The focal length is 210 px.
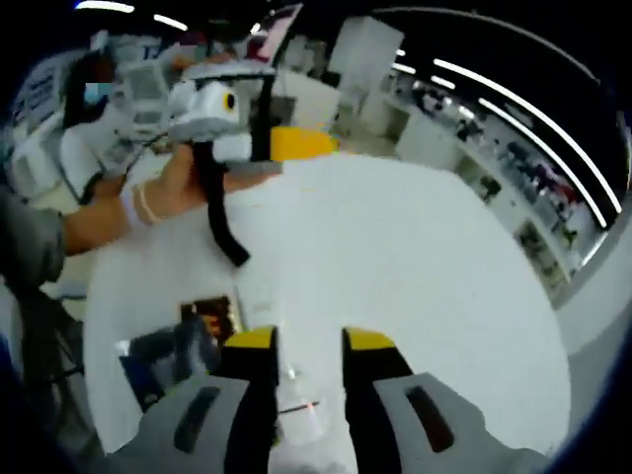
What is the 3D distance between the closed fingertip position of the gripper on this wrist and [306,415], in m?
0.112

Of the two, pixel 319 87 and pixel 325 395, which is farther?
pixel 319 87

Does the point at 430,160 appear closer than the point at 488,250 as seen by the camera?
No

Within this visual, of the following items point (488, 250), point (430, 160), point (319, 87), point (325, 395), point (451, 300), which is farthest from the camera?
point (430, 160)

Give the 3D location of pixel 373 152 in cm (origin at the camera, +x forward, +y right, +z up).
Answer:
(271.3, 84.8, 118.8)

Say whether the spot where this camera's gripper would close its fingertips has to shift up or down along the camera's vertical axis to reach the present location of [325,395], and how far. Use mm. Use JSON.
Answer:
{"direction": "down", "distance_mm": 97}

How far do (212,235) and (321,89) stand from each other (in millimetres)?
1837

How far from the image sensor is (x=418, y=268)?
0.997 feet

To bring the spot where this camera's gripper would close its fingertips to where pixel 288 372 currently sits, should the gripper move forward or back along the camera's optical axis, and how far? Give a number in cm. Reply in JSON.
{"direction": "forward", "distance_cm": 4.2}

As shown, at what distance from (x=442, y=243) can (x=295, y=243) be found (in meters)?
0.298

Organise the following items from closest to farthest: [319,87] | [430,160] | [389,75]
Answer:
[319,87] → [430,160] → [389,75]

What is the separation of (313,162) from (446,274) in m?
0.361

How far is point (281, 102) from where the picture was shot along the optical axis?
1.460 m

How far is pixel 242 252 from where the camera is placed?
0.228 m

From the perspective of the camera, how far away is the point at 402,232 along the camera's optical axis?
1.168ft

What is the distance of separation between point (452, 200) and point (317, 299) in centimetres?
55.2

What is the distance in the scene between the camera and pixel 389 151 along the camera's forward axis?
289.7cm

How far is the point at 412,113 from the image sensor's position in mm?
2304

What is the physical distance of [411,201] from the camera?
1.461ft

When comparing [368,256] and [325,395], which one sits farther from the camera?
[368,256]

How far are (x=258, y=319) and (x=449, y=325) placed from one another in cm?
26.3

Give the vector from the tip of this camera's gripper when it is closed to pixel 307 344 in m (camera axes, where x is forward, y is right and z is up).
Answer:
(0.066, -0.017, -0.054)

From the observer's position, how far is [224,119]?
0.170 metres

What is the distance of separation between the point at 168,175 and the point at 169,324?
0.504 ft

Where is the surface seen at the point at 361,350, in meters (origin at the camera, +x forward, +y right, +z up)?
(0.084, 0.022, -0.052)

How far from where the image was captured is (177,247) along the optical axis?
230mm

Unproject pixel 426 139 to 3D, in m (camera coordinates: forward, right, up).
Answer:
(2.229, 1.455, 1.257)
